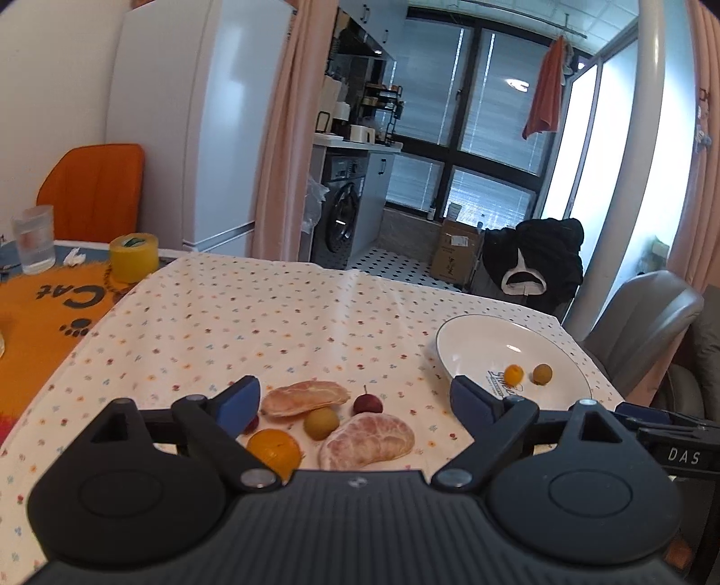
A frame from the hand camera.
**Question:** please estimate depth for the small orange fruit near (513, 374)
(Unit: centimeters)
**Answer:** About 35.4cm from the camera.

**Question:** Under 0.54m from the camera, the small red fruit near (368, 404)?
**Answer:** yes

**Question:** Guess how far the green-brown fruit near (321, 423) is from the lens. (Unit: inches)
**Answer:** Close to 10.1in.

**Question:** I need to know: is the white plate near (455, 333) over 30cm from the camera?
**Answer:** yes

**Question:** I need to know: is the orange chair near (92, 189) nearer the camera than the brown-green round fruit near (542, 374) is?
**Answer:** no

